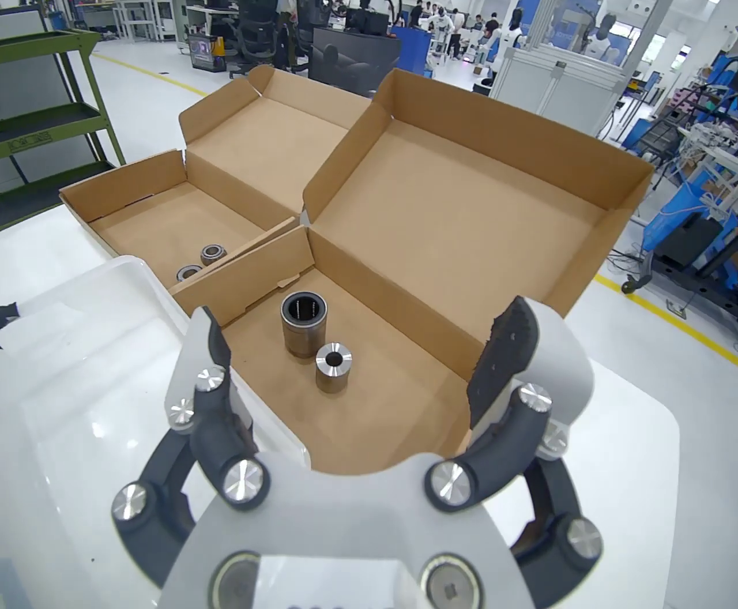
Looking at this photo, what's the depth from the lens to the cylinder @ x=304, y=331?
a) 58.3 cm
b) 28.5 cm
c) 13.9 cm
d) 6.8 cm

b) 28.5 cm

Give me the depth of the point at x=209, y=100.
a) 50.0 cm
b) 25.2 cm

a) 50.0 cm

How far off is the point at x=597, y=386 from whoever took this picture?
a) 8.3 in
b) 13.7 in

b) 13.7 in

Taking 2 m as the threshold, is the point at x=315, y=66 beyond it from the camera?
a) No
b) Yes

b) Yes

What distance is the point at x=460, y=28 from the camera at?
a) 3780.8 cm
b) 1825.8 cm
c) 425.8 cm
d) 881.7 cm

c) 425.8 cm

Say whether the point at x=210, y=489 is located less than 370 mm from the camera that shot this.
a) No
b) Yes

b) Yes

